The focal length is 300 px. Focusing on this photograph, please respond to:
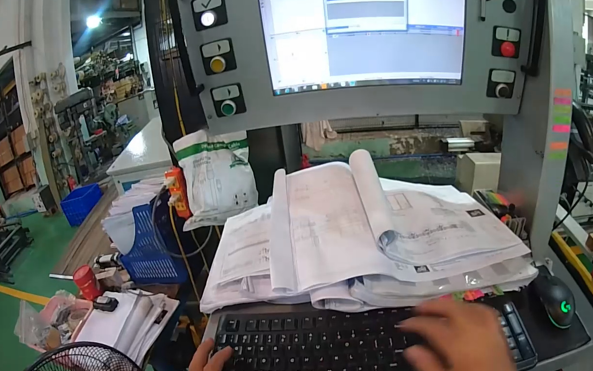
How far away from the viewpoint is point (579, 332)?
24.5 centimetres

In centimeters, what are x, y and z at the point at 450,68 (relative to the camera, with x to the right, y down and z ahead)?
(26.3, -21.8, 45.7)

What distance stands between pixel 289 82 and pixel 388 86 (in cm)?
17.3

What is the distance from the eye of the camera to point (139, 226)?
91.1 cm

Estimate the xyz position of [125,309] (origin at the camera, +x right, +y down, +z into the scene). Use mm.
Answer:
(-571, 369, 789)

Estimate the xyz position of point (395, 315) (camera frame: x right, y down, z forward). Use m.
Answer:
(0.129, 0.174, 0.360)

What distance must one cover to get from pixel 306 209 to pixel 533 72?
1.635 ft

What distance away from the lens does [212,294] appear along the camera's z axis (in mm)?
464

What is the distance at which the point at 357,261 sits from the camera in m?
0.377

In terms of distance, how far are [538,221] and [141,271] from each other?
1241mm

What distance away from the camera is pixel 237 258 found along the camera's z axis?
1.657 ft

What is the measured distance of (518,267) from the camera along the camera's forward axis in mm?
355

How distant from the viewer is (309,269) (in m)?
0.382

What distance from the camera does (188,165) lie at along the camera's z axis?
75.6 cm

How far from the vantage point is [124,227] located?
2.838ft
